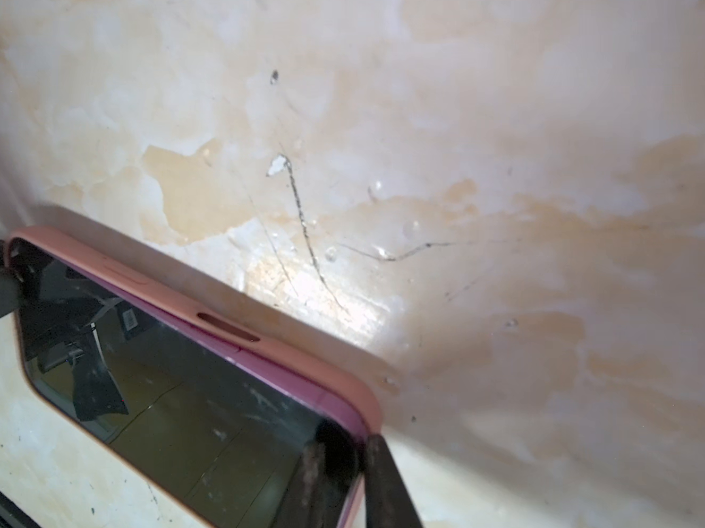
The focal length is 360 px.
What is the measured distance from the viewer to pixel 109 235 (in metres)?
0.126

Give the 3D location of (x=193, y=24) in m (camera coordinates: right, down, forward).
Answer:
(-0.044, -0.062, 0.095)

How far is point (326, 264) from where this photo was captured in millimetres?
101

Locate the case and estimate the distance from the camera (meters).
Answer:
(366,396), 0.104 meters

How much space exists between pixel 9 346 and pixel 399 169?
0.203 meters

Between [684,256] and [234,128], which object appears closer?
[684,256]

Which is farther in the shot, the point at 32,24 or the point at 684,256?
the point at 32,24

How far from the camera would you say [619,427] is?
8.6 cm

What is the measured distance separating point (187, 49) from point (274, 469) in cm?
12.0

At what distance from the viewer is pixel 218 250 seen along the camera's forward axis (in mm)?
112

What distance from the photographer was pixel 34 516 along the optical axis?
0.202m

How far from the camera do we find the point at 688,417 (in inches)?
3.19

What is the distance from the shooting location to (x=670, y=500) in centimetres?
8.7

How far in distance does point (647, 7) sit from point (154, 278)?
14.6cm

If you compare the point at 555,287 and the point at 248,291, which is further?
the point at 248,291

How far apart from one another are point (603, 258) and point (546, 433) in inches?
1.71

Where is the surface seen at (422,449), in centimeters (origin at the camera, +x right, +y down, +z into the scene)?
(2.0, 5.0, 10.6)

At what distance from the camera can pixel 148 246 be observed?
121 mm
